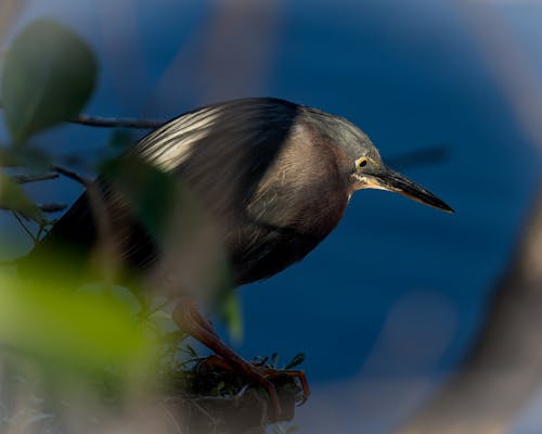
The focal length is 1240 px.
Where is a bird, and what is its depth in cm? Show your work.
Location: (242, 195)
Edges: (24, 260), (378, 153)
Span in pixels = √((378 - 24)² + (260 - 153)²) = 370 px
Actual span ≈ 24.5 cm
Depth = focal length × actual span / span in pixels = 1240 × 24.5 / 370 = 82.1 cm
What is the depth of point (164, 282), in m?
0.781
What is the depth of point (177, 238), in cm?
46.7
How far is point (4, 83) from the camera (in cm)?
47.2
